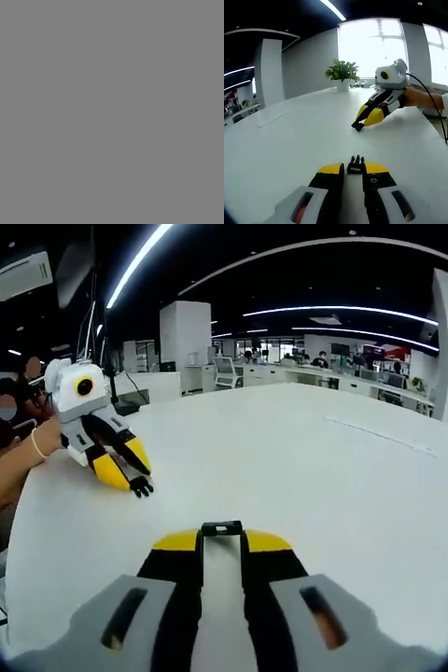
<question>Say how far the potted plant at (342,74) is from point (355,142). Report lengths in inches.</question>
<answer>Approx. 35.2 inches</answer>
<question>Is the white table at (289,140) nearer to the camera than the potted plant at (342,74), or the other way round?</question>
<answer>The white table</answer>
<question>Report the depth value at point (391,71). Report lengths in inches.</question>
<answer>Approx. 8.0 inches</answer>
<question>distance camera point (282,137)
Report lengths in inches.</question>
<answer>Approx. 8.7 inches</answer>
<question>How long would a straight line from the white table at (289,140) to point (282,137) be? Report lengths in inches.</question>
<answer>Approx. 1.3 inches</answer>
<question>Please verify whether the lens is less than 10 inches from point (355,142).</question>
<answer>Yes</answer>
